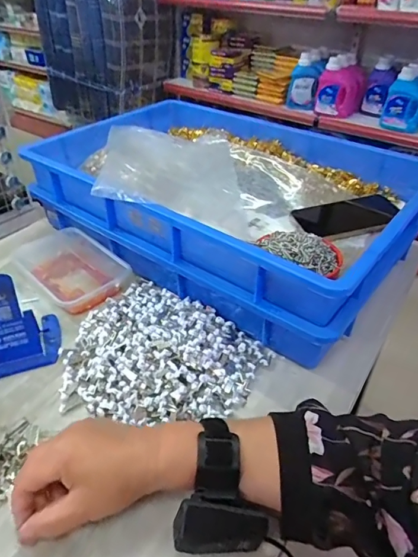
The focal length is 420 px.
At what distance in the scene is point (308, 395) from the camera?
18.73 inches

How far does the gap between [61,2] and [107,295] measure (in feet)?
6.714

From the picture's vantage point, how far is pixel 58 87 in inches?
90.47

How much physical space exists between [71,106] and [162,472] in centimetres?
247.2

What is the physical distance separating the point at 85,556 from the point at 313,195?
21.26 inches

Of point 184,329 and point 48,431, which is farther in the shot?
point 184,329

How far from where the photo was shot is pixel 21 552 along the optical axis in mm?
345

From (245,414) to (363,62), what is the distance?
1.760 m

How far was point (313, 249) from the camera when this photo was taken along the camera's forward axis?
1.532ft

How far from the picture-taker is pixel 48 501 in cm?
35.8

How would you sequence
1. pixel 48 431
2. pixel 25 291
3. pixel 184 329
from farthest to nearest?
1. pixel 25 291
2. pixel 184 329
3. pixel 48 431

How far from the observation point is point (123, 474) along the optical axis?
338 millimetres

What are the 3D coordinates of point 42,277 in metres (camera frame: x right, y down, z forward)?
(-0.253, -0.003, 0.639)

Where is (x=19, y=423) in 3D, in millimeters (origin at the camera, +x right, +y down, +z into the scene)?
(-197, 150, 440)

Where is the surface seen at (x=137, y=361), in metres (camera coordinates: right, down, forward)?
(-0.079, 0.091, 0.469)

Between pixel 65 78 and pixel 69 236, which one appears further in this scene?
pixel 65 78

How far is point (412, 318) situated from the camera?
1491 millimetres

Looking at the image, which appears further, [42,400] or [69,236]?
[69,236]

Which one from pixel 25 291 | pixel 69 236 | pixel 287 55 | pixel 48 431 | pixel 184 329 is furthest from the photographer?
pixel 287 55

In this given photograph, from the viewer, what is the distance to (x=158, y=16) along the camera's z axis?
2.076 meters

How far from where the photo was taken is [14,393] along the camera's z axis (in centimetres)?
46.8

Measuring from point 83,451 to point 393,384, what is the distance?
1316 millimetres

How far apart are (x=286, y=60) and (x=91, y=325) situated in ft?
5.545
